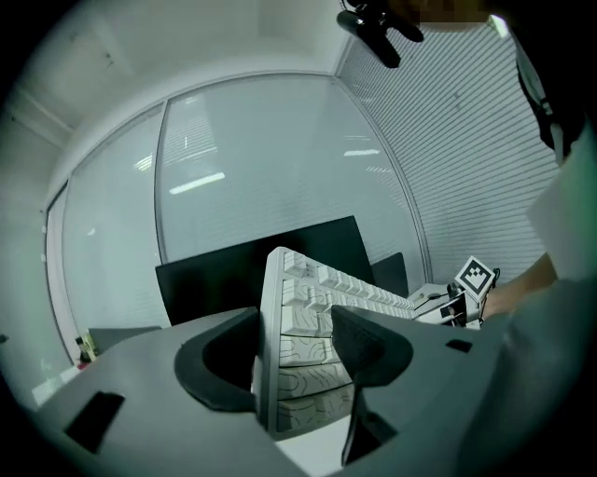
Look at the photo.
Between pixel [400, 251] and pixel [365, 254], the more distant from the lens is pixel [400, 251].
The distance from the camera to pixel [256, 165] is 58.9 cm.
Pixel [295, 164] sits 61.5 cm from the camera.
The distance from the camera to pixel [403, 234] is 66.2 cm.
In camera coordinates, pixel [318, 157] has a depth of 63.9 cm.
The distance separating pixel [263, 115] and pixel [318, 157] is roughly 42.1 cm.
